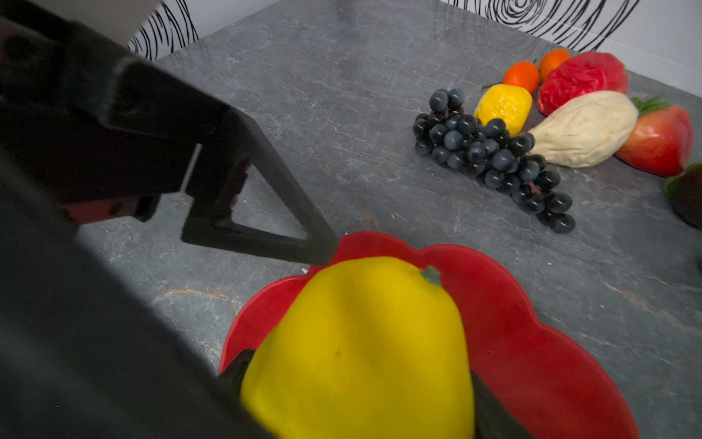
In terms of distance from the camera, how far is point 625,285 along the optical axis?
0.22 metres

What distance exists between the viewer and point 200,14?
0.49 metres

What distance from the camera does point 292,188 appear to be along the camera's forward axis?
0.371 ft

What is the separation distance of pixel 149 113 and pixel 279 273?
0.596ft

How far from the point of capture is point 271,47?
0.44m

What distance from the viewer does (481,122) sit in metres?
0.29

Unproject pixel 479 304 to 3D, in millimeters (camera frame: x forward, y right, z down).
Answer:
(187, 104, 61)

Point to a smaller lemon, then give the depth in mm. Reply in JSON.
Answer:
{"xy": [503, 107], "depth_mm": 270}

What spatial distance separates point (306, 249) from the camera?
117 mm

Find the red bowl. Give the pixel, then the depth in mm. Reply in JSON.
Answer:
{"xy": [532, 323], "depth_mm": 166}

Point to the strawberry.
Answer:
[660, 140]

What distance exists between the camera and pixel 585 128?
239mm

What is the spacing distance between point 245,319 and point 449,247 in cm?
15.9

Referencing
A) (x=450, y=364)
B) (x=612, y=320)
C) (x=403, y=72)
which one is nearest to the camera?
(x=450, y=364)

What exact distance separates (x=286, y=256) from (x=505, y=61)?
45.4 cm

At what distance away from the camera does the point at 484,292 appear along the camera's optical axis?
185mm

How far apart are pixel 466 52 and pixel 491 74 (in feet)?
0.20

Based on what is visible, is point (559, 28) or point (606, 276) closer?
point (606, 276)

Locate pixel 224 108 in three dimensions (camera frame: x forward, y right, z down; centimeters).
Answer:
(11.2, -5.4, -4.7)

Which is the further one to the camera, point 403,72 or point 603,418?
point 403,72

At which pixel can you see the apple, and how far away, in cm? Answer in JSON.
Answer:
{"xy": [582, 82], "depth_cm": 26.8}

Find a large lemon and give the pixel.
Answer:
(361, 342)
